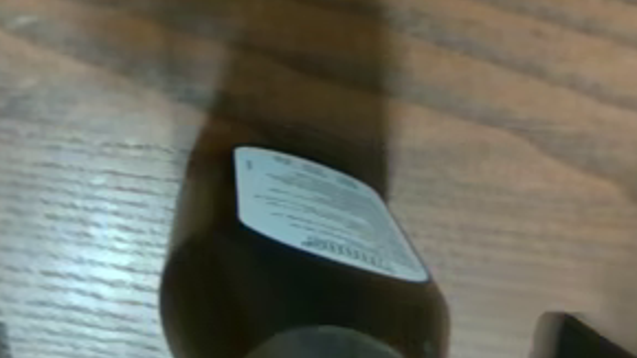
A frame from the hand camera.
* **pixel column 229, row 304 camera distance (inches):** 4.3
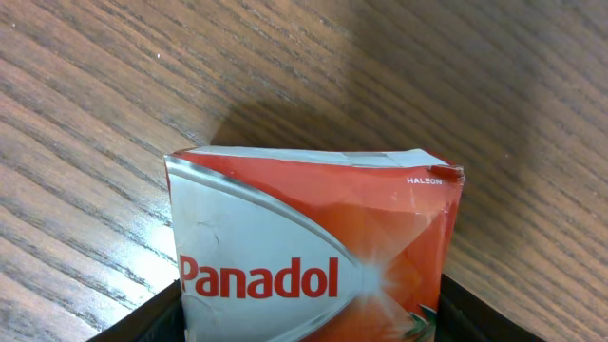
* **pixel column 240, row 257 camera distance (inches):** 2.8
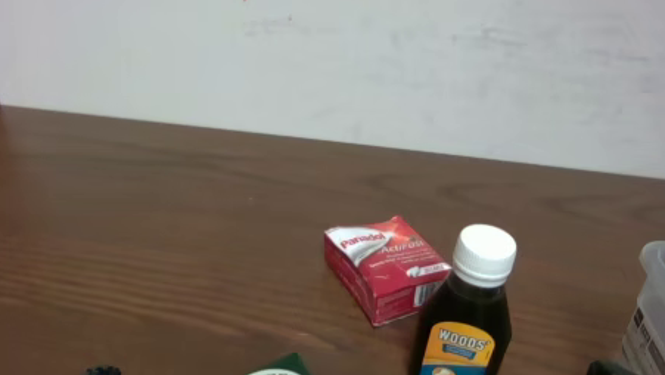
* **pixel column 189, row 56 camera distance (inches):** 23.6
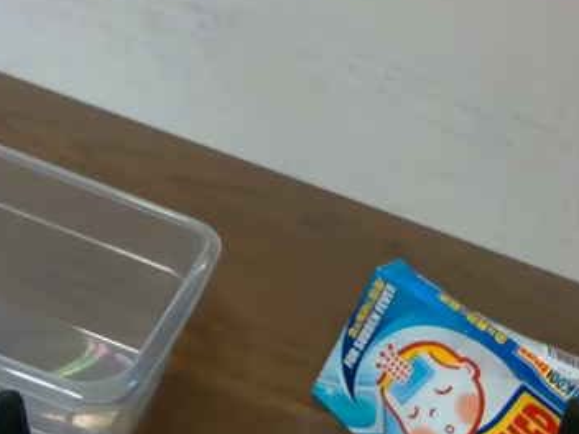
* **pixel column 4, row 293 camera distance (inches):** 12.9
